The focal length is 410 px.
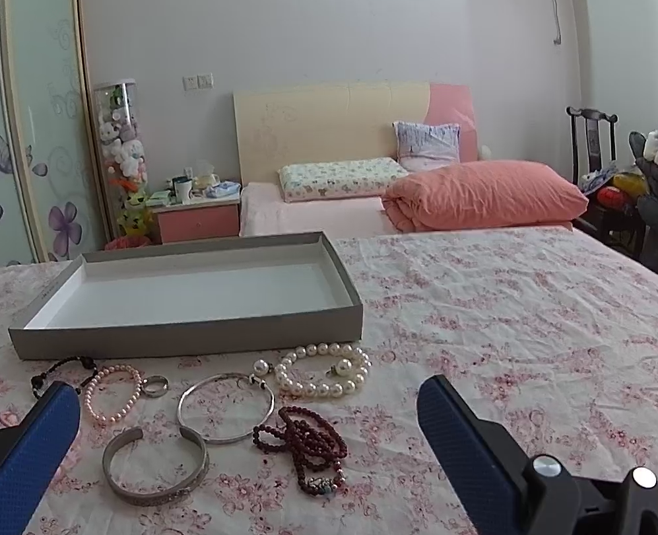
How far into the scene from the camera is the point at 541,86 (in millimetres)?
2501

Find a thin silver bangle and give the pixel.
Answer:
(218, 442)

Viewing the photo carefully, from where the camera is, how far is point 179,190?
82.43 inches

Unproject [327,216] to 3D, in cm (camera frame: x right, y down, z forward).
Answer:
(-0.6, -21.6, 174.5)

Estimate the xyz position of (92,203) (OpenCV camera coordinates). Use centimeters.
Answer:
(-138.2, -38.5, 209.9)

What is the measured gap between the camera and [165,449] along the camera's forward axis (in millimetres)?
230

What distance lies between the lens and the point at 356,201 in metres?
1.929

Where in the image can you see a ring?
(155, 384)

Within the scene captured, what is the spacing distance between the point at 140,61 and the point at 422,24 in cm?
176.2

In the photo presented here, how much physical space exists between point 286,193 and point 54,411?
192.6 centimetres

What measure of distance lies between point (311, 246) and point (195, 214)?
5.544ft

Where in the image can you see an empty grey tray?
(183, 334)

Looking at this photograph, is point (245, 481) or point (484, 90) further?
point (484, 90)

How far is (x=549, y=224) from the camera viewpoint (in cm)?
132.2

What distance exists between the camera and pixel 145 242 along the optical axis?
2.096 meters

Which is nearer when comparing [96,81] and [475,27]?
[96,81]

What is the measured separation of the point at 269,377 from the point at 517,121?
9.474 ft

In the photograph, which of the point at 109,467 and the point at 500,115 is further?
the point at 500,115

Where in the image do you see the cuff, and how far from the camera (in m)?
(155, 493), 0.187 m

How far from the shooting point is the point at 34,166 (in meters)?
1.431

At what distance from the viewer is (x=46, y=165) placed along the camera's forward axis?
1538 mm
